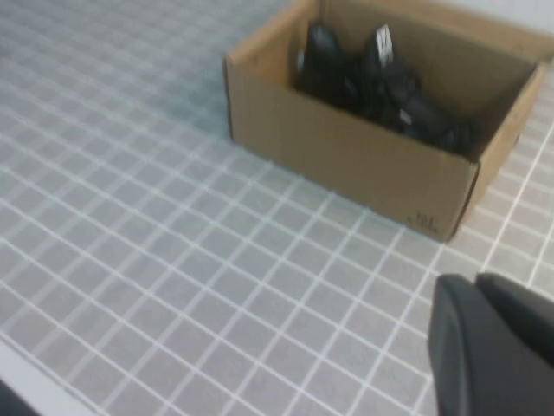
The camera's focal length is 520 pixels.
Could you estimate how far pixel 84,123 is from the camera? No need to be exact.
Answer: About 75 cm.
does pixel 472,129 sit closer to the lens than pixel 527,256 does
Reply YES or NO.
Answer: NO.
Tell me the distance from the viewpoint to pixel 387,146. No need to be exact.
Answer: About 56 cm.
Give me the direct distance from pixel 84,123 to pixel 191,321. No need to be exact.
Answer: About 37 cm.
